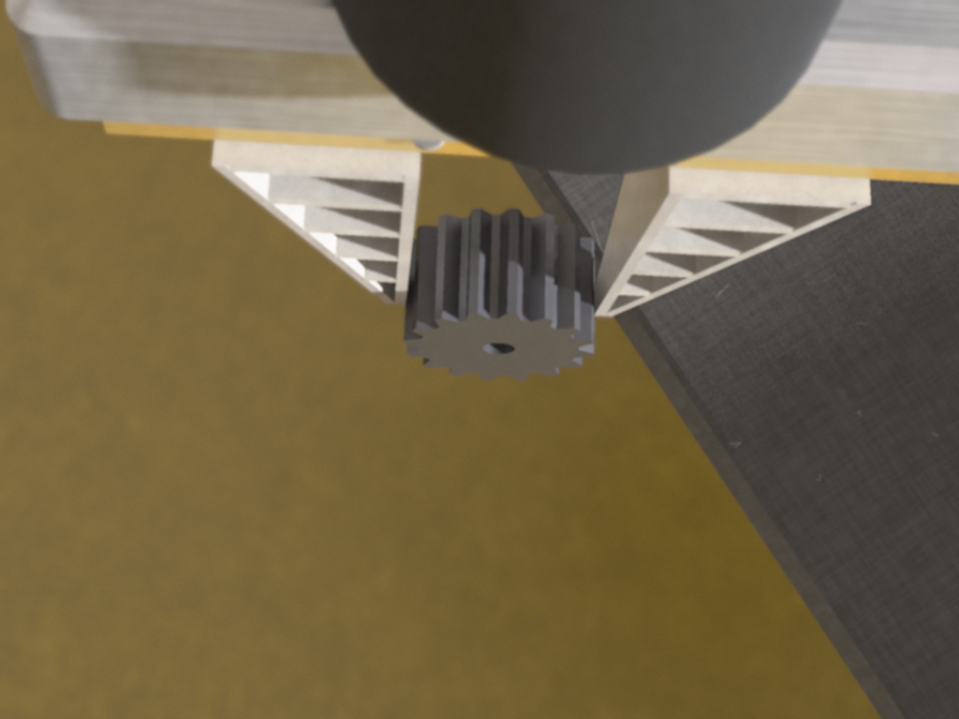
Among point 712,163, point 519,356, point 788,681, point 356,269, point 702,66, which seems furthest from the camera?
point 788,681

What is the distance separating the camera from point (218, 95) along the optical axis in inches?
8.52

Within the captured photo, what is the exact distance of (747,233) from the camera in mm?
268

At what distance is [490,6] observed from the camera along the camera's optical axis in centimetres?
16.7

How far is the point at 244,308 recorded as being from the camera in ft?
4.67

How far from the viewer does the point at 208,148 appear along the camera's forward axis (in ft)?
4.76

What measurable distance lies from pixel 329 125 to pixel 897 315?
11.18 inches

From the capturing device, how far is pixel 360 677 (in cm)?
136.4

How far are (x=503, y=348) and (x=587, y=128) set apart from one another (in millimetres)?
133

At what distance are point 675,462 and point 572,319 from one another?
3.658 feet

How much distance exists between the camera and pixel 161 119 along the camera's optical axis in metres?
0.22

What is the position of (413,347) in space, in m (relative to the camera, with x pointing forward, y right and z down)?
(0.315, -0.012, -0.002)

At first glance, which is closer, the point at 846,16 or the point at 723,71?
the point at 723,71

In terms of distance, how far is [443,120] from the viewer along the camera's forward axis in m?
0.19

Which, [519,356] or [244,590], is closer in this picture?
[519,356]

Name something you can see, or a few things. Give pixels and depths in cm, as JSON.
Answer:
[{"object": "gear", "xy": [500, 295], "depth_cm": 29.9}]

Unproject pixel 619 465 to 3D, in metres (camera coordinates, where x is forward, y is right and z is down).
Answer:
(1.401, 0.117, 0.089)
